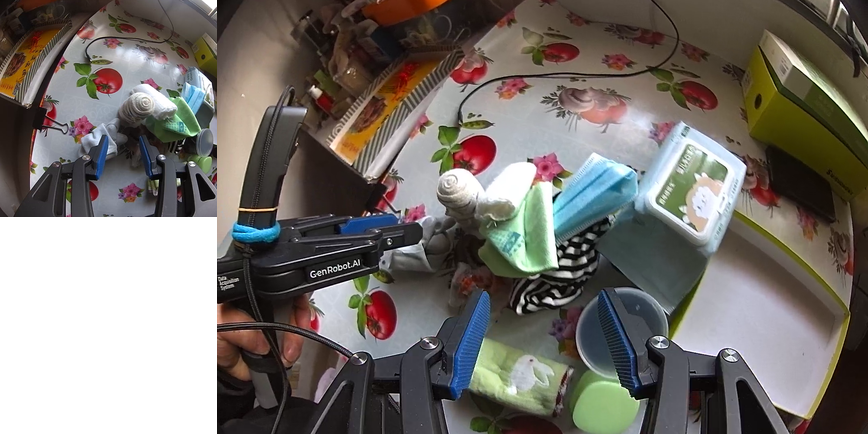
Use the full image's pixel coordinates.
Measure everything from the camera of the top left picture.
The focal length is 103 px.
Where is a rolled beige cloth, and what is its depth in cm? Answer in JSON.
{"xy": [140, 103], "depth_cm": 14.1}
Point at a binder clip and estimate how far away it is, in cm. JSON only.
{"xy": [55, 125], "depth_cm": 18.1}
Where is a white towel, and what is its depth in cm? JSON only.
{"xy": [157, 100], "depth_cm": 17.3}
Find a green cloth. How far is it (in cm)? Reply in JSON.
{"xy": [177, 123], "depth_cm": 16.2}
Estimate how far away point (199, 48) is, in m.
0.306
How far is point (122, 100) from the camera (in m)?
0.222
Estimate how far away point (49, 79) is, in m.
0.219
